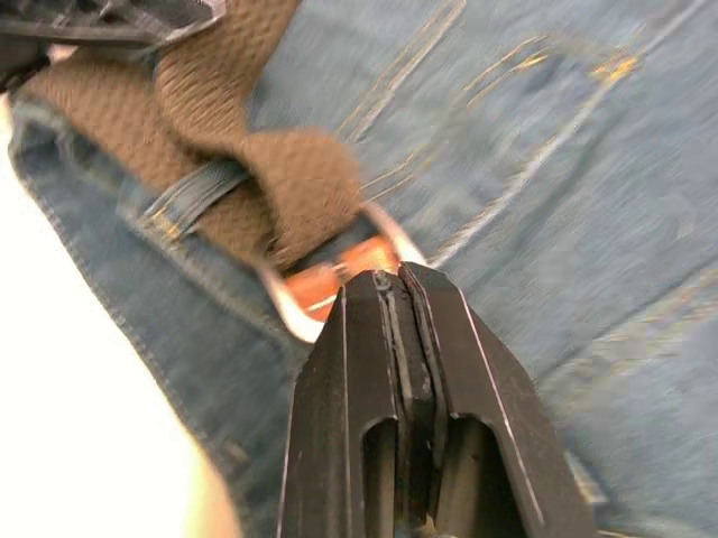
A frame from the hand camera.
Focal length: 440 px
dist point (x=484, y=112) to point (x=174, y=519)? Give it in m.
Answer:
approx. 0.186 m
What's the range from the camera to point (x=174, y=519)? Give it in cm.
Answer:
approx. 13.6 cm
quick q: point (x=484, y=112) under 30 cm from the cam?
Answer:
yes
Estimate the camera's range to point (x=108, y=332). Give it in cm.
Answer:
approx. 16.7 cm
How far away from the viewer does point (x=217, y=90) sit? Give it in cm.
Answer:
approx. 17.2 cm
